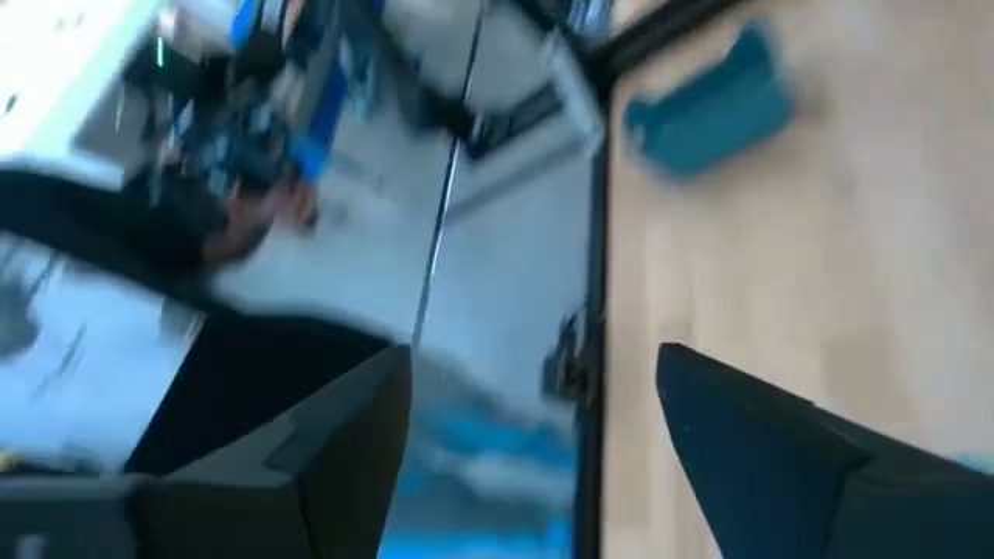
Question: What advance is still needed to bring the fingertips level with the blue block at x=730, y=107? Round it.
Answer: about 36 cm

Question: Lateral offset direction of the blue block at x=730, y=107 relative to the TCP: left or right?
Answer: right

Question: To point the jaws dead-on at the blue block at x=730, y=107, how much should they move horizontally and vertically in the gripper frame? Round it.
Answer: right by 19 cm, up by 4 cm

